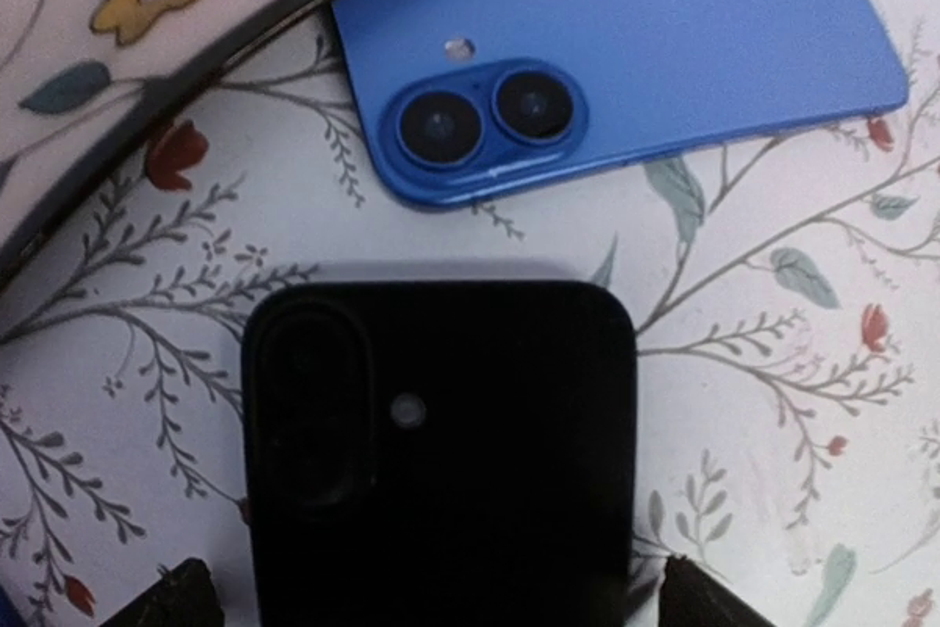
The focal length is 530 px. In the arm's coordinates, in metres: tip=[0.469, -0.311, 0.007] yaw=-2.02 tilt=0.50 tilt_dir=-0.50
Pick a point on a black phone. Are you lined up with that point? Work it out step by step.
Black phone: pixel (440, 505)
Going straight down, the gripper lands at: (436, 595)
Error right in the picture ~ 0.000 m
Error up in the picture ~ 0.020 m
Picture right, in the arm's axes = (cos(yaw), sin(yaw)) = (cos(-2.02), sin(-2.02)) = (-0.434, -0.901)
Picture up, in the arm's axes = (-sin(yaw), cos(yaw)) = (0.901, -0.434)
Move = error right * picture right + error up * picture up = 0.000 * (-0.434, -0.901) + 0.020 * (0.901, -0.434) = (0.018, -0.009) m
Goal = tip + move = (0.469, -0.311) + (0.018, -0.009) = (0.487, -0.320) m
Length of the move = sqrt(0.018**2 + (-0.009)**2) = 0.02012 m
Lined up (within 0.02 m)? 0.02012 >= 0.02, so no
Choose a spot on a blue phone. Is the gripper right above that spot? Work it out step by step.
Blue phone: pixel (643, 66)
Going straight down, the gripper lands at: (436, 595)
Error right in the picture ~ 0.042 m
Error up in the picture ~ 0.104 m
Picture right, in the arm's axes = (cos(yaw), sin(yaw)) = (cos(-2.02), sin(-2.02)) = (-0.434, -0.901)
Picture up, in the arm's axes = (-sin(yaw), cos(yaw)) = (0.901, -0.434)
Move = error right * picture right + error up * picture up = 0.042 * (-0.434, -0.901) + 0.104 * (0.901, -0.434) = (0.075, -0.083) m
Goal = tip + move = (0.469, -0.311) + (0.075, -0.083) = (0.544, -0.394) m
Length of the move = sqrt(0.075**2 + (-0.083)**2) = 0.112 m
Lined up (within 0.02 m)? 0.112 >= 0.02, so no
